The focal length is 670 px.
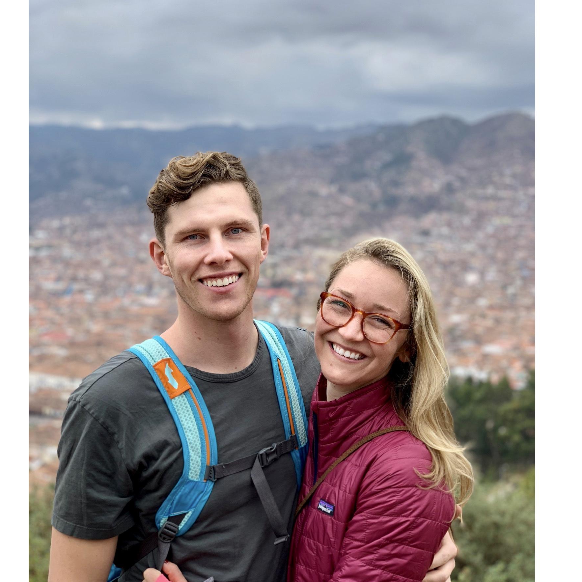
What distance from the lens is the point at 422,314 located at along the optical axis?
220cm

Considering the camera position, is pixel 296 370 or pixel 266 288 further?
pixel 266 288

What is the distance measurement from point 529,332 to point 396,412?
195 ft

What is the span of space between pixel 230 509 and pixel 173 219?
3.21 ft

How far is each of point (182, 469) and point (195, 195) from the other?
89cm

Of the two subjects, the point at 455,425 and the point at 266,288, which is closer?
the point at 455,425

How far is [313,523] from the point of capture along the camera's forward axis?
212cm

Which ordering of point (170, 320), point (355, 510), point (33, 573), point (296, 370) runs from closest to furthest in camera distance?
point (355, 510), point (296, 370), point (33, 573), point (170, 320)

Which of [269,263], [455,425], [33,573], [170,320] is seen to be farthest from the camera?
[269,263]

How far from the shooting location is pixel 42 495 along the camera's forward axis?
12275 mm

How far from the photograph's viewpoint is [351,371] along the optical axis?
7.16 ft

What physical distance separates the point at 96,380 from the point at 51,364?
48577 millimetres

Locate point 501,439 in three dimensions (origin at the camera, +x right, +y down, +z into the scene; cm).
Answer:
(964, 683, 3071)

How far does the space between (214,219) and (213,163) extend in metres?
0.20

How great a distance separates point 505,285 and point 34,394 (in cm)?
5024

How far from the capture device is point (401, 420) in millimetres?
2208

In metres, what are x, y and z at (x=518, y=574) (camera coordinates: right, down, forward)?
(3.41, 4.25, 10.00)

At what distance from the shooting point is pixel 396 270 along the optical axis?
2188 millimetres

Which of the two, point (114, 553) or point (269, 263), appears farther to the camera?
point (269, 263)

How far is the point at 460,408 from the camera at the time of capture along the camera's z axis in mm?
30427

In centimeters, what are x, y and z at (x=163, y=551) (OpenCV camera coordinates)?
(-40, 82, 210)

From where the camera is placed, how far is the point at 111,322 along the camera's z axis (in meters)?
58.3

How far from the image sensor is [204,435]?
6.91 feet
